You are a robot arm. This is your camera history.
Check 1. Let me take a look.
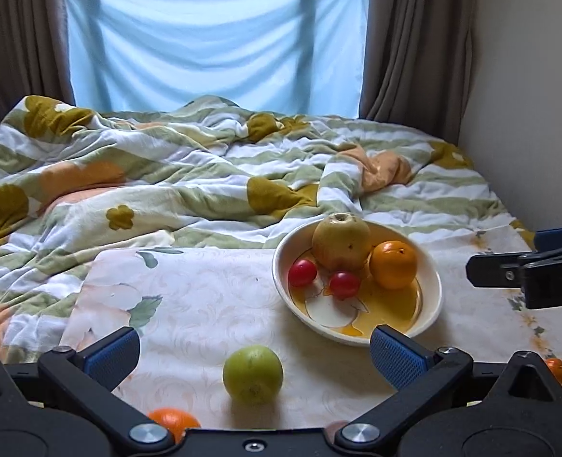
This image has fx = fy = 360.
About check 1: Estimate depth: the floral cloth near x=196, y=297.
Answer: 383 millimeters from the camera.
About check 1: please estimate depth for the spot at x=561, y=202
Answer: That's 827 millimeters.
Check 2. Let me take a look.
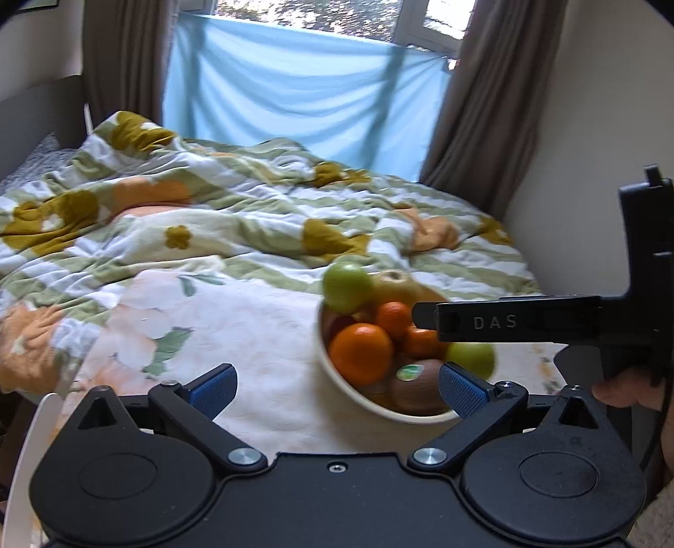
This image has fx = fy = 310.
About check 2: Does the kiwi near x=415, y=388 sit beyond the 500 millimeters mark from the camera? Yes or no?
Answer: No
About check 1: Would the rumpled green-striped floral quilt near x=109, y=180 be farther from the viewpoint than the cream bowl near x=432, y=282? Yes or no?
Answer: Yes
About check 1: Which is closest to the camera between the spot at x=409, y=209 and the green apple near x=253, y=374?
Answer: That would be the green apple near x=253, y=374.
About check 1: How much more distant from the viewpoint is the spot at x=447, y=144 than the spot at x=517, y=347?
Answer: 882 millimeters behind.
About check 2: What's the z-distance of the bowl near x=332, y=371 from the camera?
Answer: It's about 264 millimeters away.
